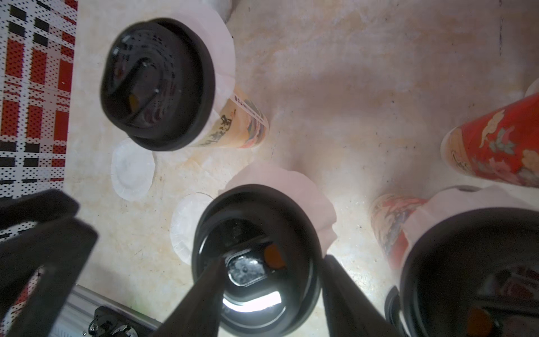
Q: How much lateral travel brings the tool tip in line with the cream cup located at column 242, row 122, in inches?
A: 1.3 inches left
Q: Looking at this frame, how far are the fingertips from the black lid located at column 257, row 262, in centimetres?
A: 1.7 centimetres
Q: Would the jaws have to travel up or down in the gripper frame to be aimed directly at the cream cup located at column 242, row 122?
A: up
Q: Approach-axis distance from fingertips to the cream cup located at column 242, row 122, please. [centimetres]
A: 13.5 centimetres
